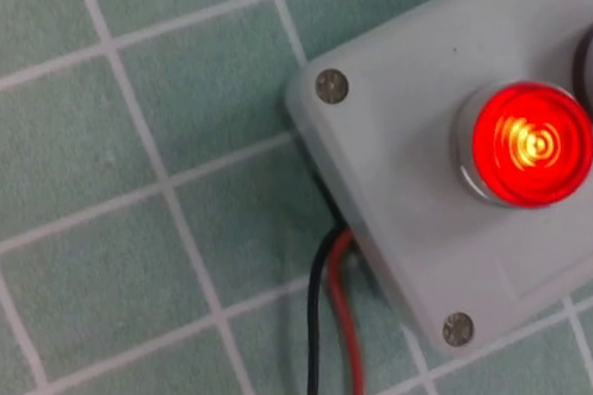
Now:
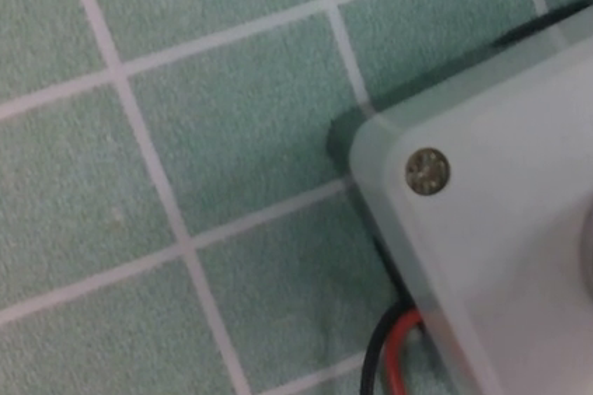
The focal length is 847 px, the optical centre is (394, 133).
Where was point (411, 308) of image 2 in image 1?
[344, 228]
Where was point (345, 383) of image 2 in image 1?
[298, 298]
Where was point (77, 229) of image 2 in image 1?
[79, 170]
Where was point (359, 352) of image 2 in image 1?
[307, 270]
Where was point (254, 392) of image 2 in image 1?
[223, 306]
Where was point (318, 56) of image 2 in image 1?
[268, 34]
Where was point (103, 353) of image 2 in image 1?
[100, 270]
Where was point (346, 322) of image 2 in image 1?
[296, 246]
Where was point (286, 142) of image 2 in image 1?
[243, 101]
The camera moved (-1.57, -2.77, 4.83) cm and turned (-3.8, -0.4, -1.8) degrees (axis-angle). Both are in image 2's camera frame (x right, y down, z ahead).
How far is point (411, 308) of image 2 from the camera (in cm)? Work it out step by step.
Match in image 1: (344, 228)
Lens distortion: small
Without the rotation = (344, 228) rotated by (3.8, 0.4, 1.8) degrees = (348, 170)
Disparity in y = 170 - 308 = -138 px
Pixels from centre = 170 - 133 = 37 px
Depth = (focal length * move down - pixels from centre * move ahead) / disparity = (847 * (-2.77) - 37 * 4.83) / (-138) = (-2346.19 - 178.71) / (-138) = -2524.9 / (-138) = 18.3 cm
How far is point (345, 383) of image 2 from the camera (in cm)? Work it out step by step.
Match in image 1: (298, 298)
Lens distortion: small
Without the rotation = (298, 298) rotated by (3.8, 0.4, 1.8) degrees = (301, 237)
Disparity in y = 237 - 383 = -146 px
Pixels from centre = 237 - 133 = 104 px
Depth = (focal length * move down - pixels from centre * move ahead) / disparity = (847 * (-2.77) - 104 * 4.83) / (-146) = (-2346.19 - 502.32) / (-146) = -2848.51 / (-146) = 19.5 cm
